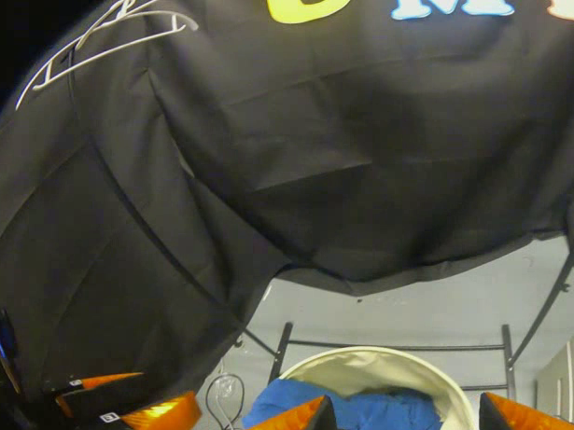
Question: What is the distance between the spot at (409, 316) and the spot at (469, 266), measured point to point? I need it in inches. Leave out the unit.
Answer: 12.7

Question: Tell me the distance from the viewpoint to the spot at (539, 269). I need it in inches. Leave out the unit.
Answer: 31.4

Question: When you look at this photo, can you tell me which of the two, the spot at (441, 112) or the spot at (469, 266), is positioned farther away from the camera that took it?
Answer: spot at (469, 266)

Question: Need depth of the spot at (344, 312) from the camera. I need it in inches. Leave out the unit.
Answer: 41.7

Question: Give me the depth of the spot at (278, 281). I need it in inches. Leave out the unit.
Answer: 52.3

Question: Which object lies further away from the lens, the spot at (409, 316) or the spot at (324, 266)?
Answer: spot at (324, 266)

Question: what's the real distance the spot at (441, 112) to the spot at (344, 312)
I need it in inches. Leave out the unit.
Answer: 33.8

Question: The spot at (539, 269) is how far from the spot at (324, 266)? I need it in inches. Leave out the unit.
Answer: 33.7

